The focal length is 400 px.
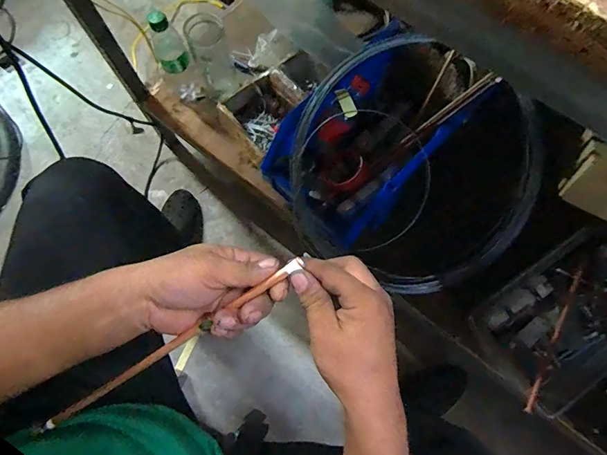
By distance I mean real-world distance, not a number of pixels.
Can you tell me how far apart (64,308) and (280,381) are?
0.62 m

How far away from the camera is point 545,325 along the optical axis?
0.64 m

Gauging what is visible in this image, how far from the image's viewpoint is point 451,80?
0.65 metres

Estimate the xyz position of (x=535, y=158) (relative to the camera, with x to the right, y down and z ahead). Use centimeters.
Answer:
(38.2, -11.4, 65.8)

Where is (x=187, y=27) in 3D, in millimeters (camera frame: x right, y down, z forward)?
(-203, -350, 698)

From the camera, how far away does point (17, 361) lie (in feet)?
1.09

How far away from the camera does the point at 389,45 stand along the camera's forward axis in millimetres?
598

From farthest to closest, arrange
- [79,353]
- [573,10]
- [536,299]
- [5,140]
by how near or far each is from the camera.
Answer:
[5,140]
[536,299]
[79,353]
[573,10]

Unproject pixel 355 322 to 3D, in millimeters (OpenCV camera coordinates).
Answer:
(40, 73, 308)

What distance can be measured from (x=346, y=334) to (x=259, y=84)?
0.59 m

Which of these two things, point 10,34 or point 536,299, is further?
point 10,34

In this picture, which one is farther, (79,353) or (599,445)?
(599,445)

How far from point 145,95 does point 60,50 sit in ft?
1.78

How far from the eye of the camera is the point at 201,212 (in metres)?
1.00

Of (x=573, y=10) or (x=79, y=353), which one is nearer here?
(x=573, y=10)

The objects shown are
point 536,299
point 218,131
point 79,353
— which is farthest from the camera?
point 218,131

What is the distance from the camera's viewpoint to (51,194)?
46.5 cm

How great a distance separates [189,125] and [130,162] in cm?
30.8

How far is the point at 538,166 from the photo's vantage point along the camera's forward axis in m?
0.66

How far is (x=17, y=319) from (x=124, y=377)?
101 mm

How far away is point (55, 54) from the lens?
3.734 feet

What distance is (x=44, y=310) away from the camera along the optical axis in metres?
0.33

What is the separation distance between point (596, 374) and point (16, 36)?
1587mm
